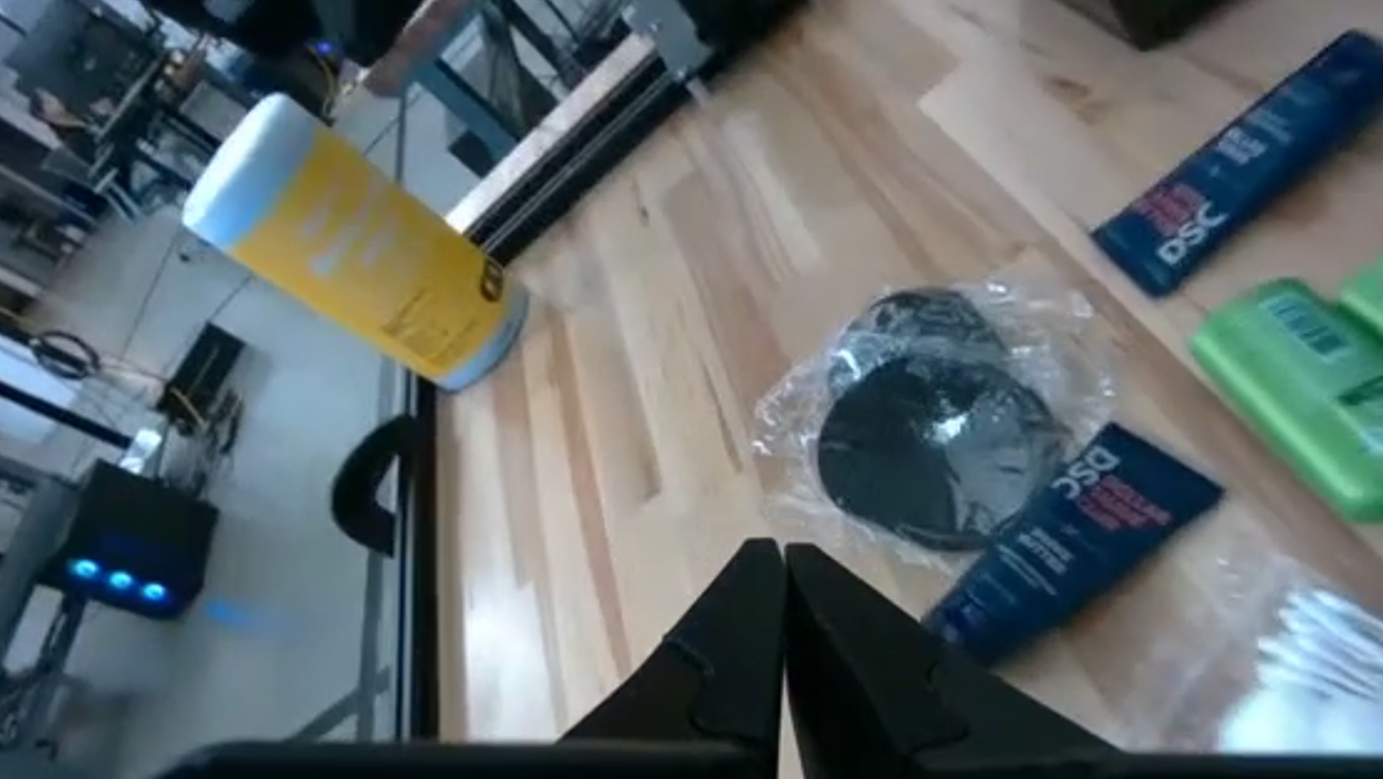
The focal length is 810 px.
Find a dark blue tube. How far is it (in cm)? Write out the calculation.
Location: (1324, 105)
Edge pixels: (1228, 128), (1283, 193)
Apparent span = √((1283 - 1228)² + (193 - 128)²) = 85 px
Actual span ≈ 3.1 cm
Distance = focal length · actual span / apparent span = 810 · 3.1 / 85 = 29.5 cm
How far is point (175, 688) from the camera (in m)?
2.980
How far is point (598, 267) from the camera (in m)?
0.597
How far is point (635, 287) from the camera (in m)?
0.551
